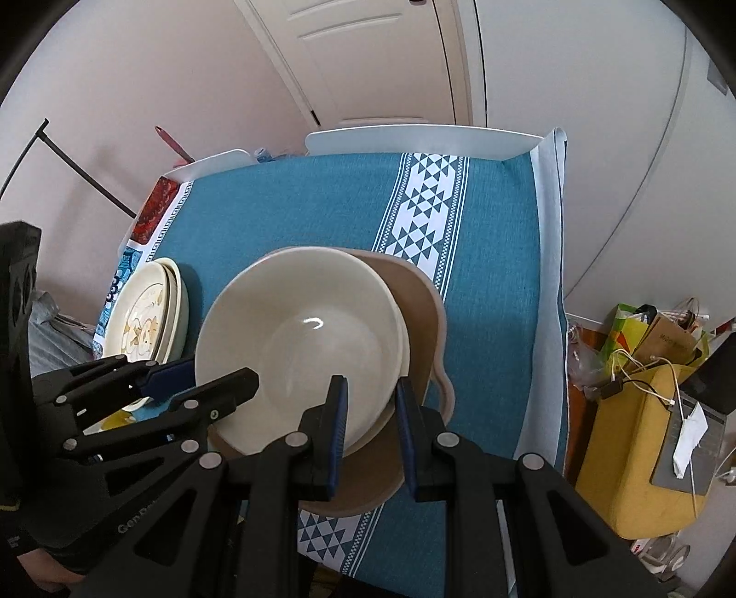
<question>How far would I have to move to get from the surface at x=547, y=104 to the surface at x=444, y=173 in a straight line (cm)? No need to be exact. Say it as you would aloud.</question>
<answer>Twenty-four centimetres.</answer>
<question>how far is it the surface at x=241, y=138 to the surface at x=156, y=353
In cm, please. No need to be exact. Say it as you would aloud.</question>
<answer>One hundred four centimetres.</answer>
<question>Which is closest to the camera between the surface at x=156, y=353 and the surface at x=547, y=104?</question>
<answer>The surface at x=156, y=353.</answer>
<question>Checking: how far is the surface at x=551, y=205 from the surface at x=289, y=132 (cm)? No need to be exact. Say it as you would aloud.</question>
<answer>One hundred thirty-two centimetres.</answer>
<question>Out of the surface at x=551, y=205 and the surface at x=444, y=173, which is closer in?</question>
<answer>The surface at x=551, y=205.</answer>
